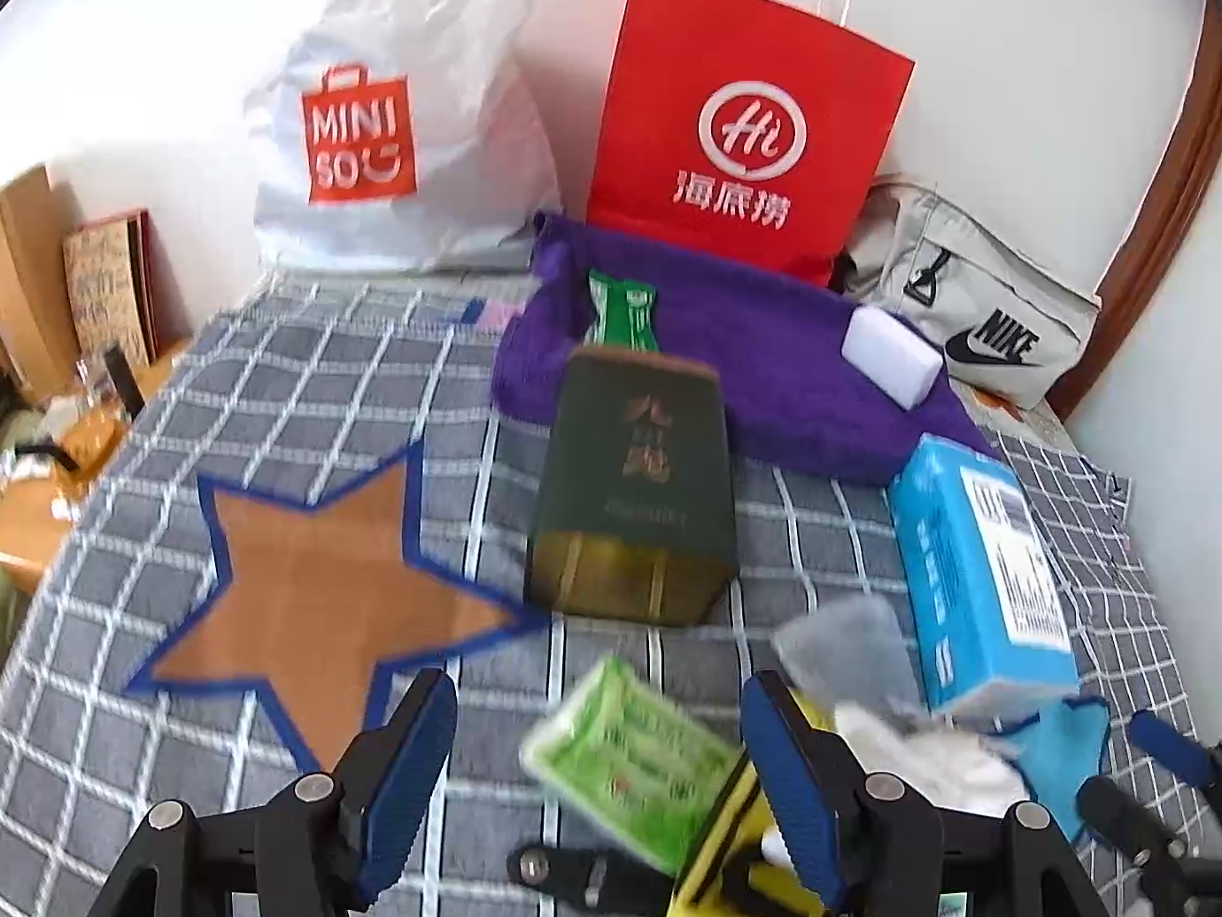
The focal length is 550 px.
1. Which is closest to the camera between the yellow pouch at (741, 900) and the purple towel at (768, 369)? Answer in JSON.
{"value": "yellow pouch"}
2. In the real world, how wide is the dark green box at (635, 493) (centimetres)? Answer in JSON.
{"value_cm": 7.6}
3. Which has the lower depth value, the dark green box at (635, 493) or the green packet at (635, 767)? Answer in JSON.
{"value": "green packet"}
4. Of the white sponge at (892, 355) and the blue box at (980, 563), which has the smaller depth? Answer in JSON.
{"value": "blue box"}
